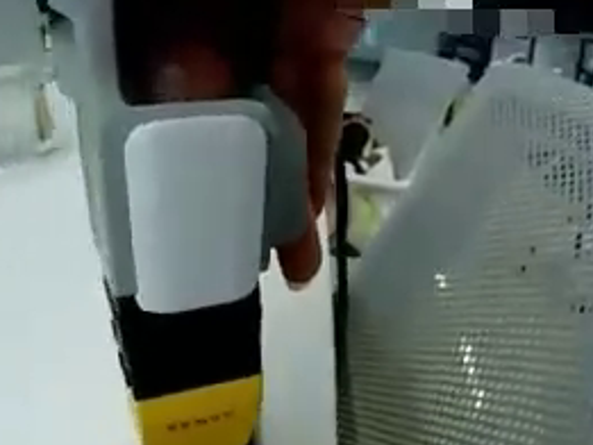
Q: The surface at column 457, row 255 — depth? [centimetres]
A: The surface at column 457, row 255 sits about 19.5 cm away.
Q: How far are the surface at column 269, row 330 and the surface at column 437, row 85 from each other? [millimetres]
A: The distance is about 1123 mm.
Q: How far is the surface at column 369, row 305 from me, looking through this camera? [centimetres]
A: Looks like 23.2 cm.
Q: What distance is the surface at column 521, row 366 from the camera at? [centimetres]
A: Somewhere near 14.3 cm.
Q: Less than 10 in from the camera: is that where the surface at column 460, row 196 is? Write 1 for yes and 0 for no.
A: 1
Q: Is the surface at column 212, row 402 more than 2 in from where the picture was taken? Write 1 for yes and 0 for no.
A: 1
